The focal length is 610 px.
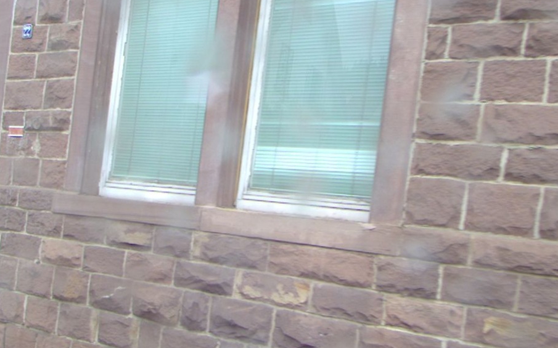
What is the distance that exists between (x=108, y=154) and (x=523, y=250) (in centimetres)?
276

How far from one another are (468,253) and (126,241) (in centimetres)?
203

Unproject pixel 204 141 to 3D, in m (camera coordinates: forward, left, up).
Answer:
(3.91, 0.48, 0.20)

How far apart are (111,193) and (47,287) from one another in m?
0.75

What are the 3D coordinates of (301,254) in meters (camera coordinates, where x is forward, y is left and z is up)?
(3.24, -0.12, -0.41)

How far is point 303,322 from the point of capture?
313 cm

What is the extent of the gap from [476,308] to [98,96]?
2.72 meters

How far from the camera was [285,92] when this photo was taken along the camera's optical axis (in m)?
3.74

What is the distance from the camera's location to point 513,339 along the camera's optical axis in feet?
8.91

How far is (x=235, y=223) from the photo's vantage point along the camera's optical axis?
3424 millimetres

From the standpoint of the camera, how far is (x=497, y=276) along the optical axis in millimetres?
2772

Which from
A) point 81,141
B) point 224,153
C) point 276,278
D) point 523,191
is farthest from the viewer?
point 81,141

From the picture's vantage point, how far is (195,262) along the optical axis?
3498 mm

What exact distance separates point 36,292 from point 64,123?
1.13m

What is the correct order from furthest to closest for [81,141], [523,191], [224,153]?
1. [81,141]
2. [224,153]
3. [523,191]

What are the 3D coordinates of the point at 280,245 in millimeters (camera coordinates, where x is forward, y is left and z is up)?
(3294, -5, -374)

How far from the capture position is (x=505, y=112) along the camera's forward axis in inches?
115

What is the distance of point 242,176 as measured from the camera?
12.0 feet

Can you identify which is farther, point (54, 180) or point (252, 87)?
point (54, 180)

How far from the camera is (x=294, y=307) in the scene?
10.4 ft

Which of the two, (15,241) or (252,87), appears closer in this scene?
(252,87)

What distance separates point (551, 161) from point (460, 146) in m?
0.39
